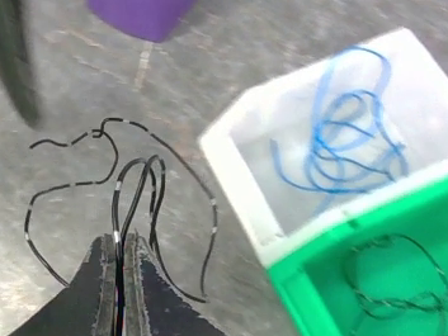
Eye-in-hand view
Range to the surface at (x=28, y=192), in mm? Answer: Roughly 465mm
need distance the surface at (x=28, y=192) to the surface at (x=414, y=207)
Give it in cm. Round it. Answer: Roughly 31cm
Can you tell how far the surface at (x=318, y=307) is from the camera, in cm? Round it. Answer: Roughly 40cm
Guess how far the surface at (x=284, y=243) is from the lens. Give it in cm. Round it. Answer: Roughly 41cm
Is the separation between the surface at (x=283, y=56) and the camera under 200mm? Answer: No
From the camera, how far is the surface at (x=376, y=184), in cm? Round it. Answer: Roughly 49cm
